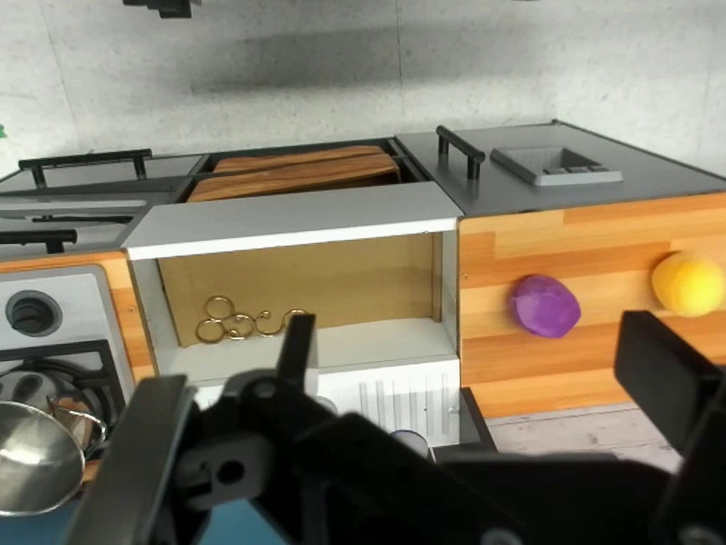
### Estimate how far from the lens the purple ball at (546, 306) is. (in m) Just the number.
0.55

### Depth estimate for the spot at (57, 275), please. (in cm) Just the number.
52

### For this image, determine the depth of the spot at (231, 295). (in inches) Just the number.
26

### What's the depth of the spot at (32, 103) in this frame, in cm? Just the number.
100

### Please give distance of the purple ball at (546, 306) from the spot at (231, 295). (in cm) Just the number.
35

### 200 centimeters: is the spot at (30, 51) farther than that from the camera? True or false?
False

